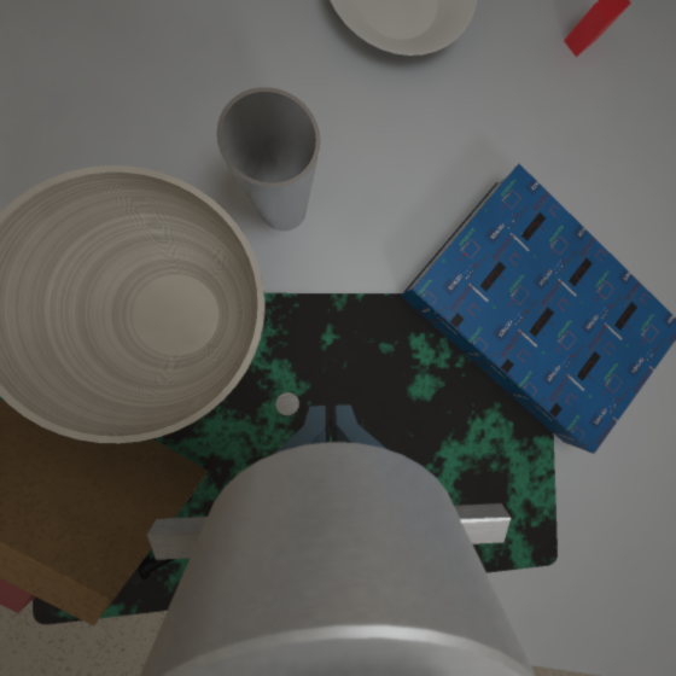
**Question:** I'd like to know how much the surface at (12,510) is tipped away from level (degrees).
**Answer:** Around 79°

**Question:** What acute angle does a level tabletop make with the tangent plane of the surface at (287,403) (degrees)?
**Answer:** Around 0°

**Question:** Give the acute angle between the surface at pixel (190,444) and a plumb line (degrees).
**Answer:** Around 90°

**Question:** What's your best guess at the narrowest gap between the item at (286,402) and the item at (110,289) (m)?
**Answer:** Around 0.058 m

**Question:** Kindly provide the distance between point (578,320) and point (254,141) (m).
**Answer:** Around 0.338 m

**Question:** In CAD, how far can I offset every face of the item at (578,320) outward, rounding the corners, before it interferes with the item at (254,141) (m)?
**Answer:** Around 0.121 m

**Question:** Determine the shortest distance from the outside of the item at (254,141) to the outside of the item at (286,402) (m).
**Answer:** Around 0.160 m

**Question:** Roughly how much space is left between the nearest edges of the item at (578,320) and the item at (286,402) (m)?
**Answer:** Around 0.148 m

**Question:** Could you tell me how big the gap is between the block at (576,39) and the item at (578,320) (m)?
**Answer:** Around 0.185 m

